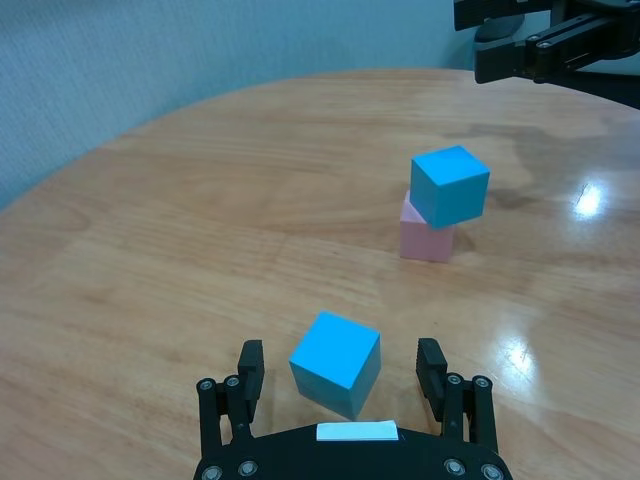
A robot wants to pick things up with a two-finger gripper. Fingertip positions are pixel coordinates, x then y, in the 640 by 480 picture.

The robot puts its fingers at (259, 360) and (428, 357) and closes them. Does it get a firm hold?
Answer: Yes

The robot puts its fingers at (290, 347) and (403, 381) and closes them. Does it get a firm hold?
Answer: Yes

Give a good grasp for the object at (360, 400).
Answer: [[289, 441], [365, 312]]

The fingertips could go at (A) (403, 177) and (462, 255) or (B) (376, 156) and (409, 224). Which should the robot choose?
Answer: A

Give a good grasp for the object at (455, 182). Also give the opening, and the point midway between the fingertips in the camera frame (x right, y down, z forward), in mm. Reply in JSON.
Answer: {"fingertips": [[404, 177], [470, 250]], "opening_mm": 74, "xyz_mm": [68, -20, 227]}

